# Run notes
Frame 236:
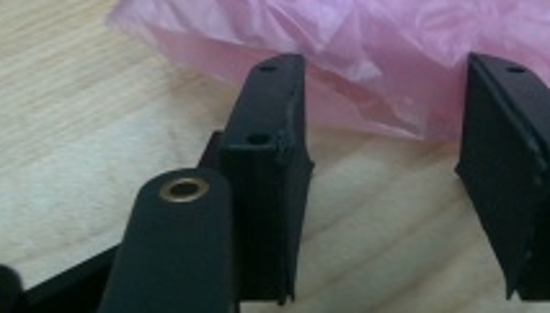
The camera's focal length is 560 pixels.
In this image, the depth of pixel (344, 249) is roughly 10.9 centimeters.
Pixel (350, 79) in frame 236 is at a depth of 10.4 centimeters.
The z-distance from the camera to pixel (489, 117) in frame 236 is 8.7 centimeters.
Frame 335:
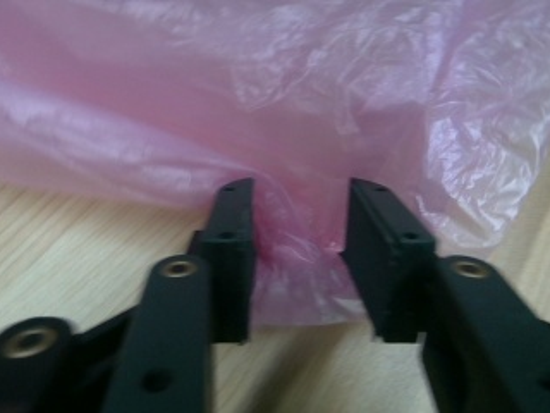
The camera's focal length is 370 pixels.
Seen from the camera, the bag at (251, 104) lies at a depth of 12.0 centimeters.
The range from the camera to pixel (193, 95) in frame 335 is 12.0 centimeters.
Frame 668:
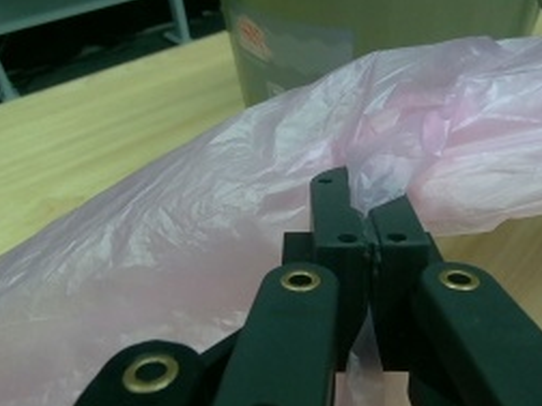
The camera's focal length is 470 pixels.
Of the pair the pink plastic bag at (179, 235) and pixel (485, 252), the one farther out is pixel (485, 252).
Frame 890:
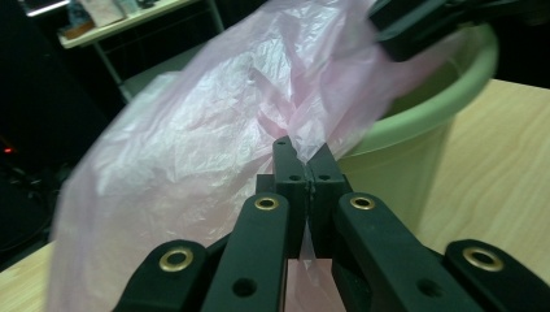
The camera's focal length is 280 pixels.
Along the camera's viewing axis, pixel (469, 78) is 14.1 centimeters out.
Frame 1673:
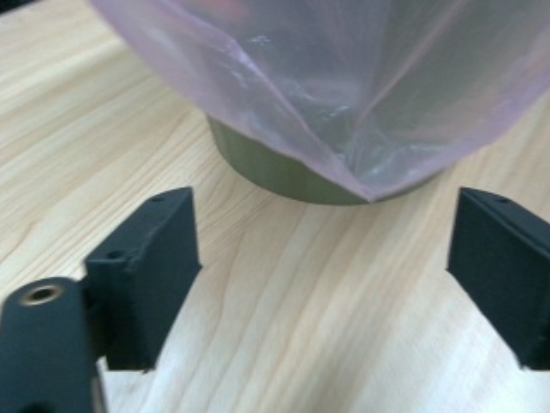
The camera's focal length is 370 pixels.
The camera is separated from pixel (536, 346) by 7.0 centimeters.
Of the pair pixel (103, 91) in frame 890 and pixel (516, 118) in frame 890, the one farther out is pixel (103, 91) in frame 890.
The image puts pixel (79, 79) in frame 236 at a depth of 12.4 centimeters.
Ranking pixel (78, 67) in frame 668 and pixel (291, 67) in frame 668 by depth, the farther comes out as pixel (78, 67) in frame 668.
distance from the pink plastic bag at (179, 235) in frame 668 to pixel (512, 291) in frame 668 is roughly 18.2 centimeters
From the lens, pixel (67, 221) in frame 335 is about 11.2 centimeters away.
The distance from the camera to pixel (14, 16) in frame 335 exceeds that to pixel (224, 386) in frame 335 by 2.0 centimeters.
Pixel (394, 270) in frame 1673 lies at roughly 17.7 centimeters from the camera.
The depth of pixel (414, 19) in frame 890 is 13.9 centimeters.
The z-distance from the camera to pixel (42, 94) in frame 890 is 139.0 centimeters.
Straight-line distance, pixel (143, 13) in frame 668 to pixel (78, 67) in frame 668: 41.5 centimeters.
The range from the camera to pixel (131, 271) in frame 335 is 10.9 centimeters.
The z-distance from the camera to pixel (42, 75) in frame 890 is 132.2 centimeters.
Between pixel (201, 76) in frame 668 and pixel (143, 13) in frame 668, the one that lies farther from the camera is pixel (143, 13) in frame 668.
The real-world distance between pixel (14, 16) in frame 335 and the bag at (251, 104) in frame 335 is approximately 8.1 centimeters.
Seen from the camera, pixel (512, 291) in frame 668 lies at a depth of 23.5 centimeters.
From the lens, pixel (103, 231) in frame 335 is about 11.0 centimeters away.
